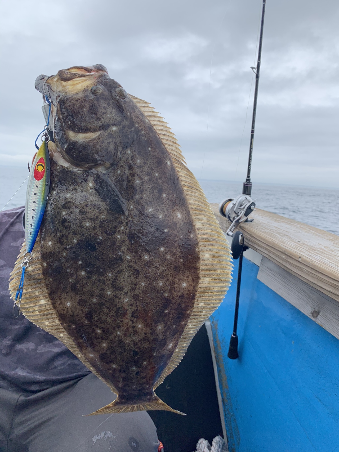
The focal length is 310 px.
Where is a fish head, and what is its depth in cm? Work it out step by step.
Location: (88, 115)
Edge pixels: (68, 67), (110, 166)
Size in pixels = √((110 − 68)² + (166 − 67)²) = 108 px
Physical size ≈ 13.0 cm
Distance from the camera = focal length × physical size / size in pixels = 310 × 13.0 / 108 = 37.3 cm
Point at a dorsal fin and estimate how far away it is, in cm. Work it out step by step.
Location: (205, 239)
Edge pixels: (144, 101), (178, 363)
Size in pixels = √((178 − 144)² + (363 − 101)²) = 264 px
Physical size ≈ 37.2 cm
Distance from the camera = focal length × physical size / size in pixels = 310 × 37.2 / 264 = 43.7 cm
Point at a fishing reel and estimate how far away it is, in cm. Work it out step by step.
Location: (237, 210)
Edge pixels: (226, 233), (248, 195)
Size in pixels = √((248 − 226)² + (233 − 195)²) = 44 px
Physical size ≈ 10.2 cm
Distance from the camera = focal length × physical size / size in pixels = 310 × 10.2 / 44 = 71.9 cm
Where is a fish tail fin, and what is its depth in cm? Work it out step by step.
Location: (135, 407)
Edge pixels: (87, 414), (184, 412)
Size in pixels = √((184 − 87)² + (414 − 412)²) = 97 px
Physical size ≈ 13.7 cm
Distance from the camera = focal length × physical size / size in pixels = 310 × 13.7 / 97 = 43.8 cm
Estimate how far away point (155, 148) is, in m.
0.41
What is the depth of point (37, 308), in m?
0.43
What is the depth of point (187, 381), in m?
0.93
